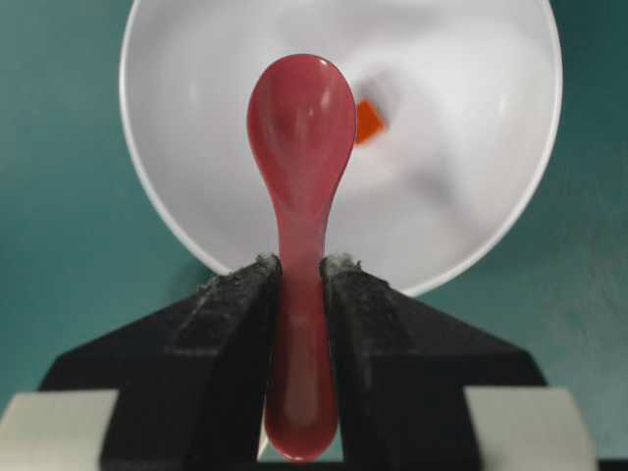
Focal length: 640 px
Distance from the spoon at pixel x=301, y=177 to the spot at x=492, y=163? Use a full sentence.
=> The spot at x=492, y=163 and the spoon at pixel x=301, y=177 are 9.1 centimeters apart.
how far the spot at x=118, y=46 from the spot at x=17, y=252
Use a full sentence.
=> The 3D distance between the spot at x=118, y=46 and the spot at x=17, y=252 comes to 12.2 centimeters.
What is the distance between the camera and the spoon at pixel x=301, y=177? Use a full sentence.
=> The camera sees the spoon at pixel x=301, y=177 at a depth of 16.9 centimeters.
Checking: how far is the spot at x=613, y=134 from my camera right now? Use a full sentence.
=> The range from the camera to the spot at x=613, y=134 is 25.9 centimeters.
